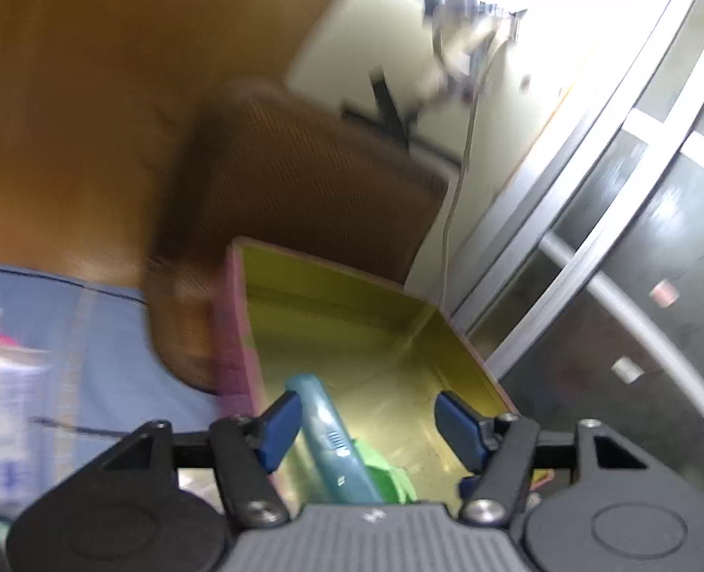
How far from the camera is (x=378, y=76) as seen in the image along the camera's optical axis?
377 mm

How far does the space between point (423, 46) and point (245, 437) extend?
43.6cm

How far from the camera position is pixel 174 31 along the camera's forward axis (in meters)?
0.255

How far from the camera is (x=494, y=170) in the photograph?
55.1 centimetres

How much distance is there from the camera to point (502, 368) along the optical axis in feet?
1.754

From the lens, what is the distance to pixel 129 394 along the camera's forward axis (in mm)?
243

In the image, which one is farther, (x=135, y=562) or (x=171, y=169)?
(x=171, y=169)

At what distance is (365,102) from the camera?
1.291 ft

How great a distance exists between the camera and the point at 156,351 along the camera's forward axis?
0.969ft

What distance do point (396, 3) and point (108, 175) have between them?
351 mm

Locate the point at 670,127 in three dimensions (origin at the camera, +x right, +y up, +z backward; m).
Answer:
(0.466, 0.249, -0.364)

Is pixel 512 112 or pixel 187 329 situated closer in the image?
pixel 187 329

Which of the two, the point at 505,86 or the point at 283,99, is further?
the point at 505,86

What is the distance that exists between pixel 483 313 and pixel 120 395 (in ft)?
1.875

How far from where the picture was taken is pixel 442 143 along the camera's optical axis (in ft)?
1.564

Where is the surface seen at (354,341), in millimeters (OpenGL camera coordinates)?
(2, -67, -454)

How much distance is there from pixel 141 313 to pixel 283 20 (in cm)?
31.5
